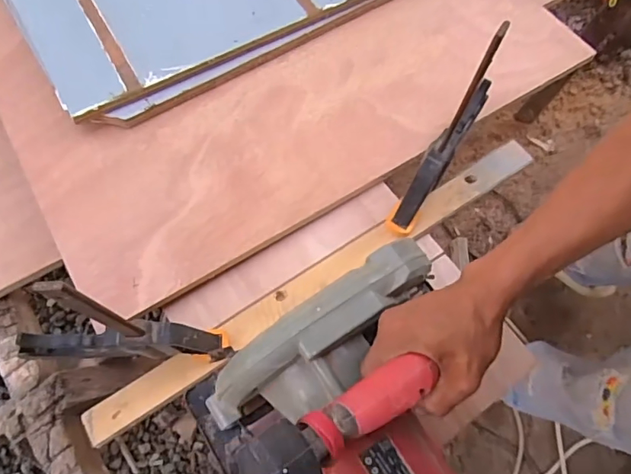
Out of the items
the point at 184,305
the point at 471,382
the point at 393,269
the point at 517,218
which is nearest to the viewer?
the point at 471,382

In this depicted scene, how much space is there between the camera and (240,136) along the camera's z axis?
0.622 metres

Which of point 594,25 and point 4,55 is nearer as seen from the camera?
point 4,55

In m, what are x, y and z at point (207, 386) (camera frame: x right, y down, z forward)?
(-0.117, 0.162, 0.535)

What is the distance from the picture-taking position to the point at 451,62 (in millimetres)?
674

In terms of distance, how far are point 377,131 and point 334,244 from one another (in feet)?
0.545

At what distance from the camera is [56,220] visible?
56.6 cm

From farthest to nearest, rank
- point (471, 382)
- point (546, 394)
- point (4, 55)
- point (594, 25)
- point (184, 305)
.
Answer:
point (594, 25), point (546, 394), point (4, 55), point (184, 305), point (471, 382)

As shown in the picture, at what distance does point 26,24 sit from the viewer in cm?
62.8

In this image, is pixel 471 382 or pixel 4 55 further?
pixel 4 55

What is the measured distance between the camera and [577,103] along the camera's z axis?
1407 mm

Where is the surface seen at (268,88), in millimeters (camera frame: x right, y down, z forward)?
(-63, -198, 648)

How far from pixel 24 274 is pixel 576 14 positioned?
5.153 feet

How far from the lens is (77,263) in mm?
538

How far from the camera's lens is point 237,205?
58.1 centimetres

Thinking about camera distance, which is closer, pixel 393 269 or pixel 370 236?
pixel 393 269

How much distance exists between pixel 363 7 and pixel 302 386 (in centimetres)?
52.2

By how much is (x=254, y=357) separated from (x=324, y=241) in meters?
0.203

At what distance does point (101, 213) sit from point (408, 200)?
0.355m

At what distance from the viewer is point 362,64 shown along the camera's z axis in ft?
2.218

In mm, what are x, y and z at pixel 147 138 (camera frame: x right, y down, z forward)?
(-213, -125, 608)

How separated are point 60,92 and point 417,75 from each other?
46.0 cm

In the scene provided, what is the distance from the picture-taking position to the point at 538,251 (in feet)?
1.243
